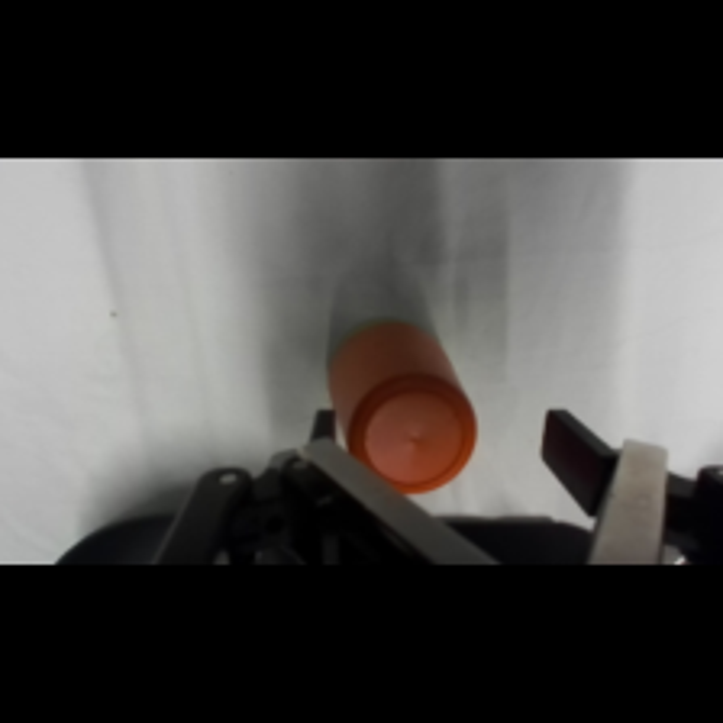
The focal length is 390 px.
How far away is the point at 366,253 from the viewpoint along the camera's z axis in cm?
24.4

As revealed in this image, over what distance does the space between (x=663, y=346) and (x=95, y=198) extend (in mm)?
377

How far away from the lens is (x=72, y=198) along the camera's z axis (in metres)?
0.227

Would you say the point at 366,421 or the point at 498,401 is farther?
the point at 498,401

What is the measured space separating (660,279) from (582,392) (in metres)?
0.089

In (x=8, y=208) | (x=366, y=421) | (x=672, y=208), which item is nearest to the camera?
(x=366, y=421)

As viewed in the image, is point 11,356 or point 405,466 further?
point 11,356

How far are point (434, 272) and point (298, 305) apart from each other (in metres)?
0.089

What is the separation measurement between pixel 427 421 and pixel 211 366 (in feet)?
0.514

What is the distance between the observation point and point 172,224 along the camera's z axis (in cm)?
23.3

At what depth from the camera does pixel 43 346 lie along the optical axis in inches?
9.69

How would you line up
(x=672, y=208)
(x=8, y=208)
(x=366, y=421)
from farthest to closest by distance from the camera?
(x=672, y=208) > (x=8, y=208) > (x=366, y=421)

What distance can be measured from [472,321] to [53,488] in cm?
30.9

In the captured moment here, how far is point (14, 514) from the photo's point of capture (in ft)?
0.893

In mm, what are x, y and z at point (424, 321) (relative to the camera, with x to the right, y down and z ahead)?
(40, -30, 256)

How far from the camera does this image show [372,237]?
242 mm

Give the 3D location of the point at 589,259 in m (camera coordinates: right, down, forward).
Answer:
(0.147, -0.069, 0.254)

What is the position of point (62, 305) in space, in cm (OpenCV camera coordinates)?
(-18.5, -3.8, 24.1)

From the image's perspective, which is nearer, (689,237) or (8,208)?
(8,208)

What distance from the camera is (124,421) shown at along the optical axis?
0.261 m

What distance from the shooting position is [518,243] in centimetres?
24.8

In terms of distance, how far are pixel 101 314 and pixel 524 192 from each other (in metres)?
0.273

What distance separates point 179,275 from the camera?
241 mm
